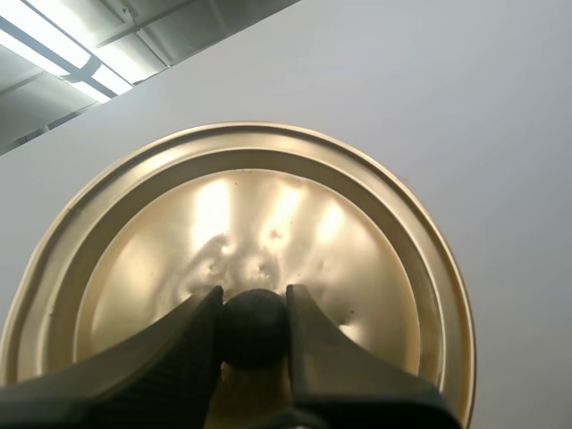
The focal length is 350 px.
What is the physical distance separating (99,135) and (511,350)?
1.208 ft

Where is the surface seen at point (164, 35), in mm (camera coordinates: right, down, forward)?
(-1015, -1422, 2744)

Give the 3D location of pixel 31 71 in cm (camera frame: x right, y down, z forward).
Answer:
(-172.3, -93.8, 227.6)

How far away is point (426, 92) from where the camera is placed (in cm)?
31.0

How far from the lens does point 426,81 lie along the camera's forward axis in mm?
311

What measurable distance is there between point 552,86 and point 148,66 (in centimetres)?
314.2

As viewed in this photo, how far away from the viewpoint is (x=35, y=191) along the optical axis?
27.2 centimetres

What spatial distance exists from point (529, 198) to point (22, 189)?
423mm

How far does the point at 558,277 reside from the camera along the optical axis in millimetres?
284

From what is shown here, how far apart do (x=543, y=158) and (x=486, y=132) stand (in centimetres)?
5.6

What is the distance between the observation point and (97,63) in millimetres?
2385

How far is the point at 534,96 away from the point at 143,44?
3.056m

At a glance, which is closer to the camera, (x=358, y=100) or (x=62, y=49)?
(x=358, y=100)

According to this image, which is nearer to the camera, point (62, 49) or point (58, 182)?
point (58, 182)

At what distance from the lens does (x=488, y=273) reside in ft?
0.946

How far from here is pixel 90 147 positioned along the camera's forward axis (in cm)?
27.9

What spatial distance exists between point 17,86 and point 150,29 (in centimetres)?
100.2

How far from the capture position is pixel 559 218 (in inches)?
11.74

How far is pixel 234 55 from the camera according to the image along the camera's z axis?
0.297 m

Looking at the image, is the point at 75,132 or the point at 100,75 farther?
the point at 100,75

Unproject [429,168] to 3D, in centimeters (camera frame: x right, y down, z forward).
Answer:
(12.0, -3.9, 30.3)
